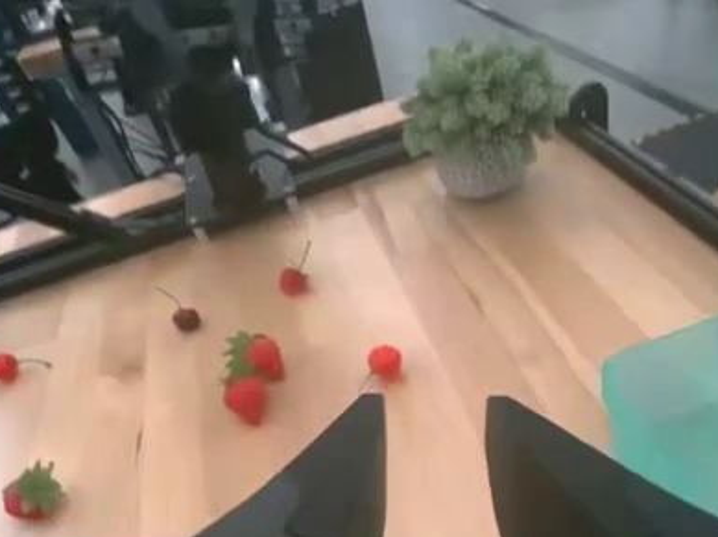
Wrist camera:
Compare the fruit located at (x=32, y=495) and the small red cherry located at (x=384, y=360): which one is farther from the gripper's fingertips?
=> the fruit
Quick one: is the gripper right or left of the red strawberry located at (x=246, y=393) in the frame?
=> right
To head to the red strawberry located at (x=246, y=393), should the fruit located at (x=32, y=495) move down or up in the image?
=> up
